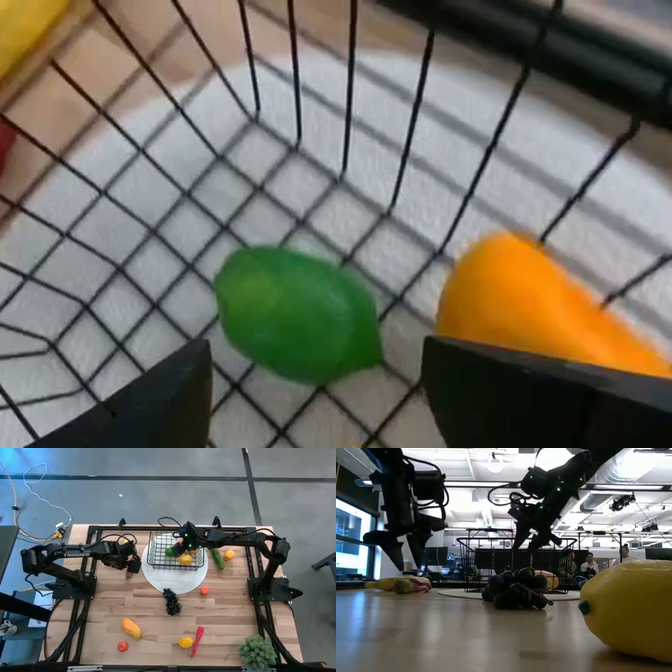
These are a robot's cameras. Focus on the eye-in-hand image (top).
depth reading for the green fruit at 295,315 (mm): 180
hand lateral shift for the green fruit at 295,315 (mm): 3 to the left
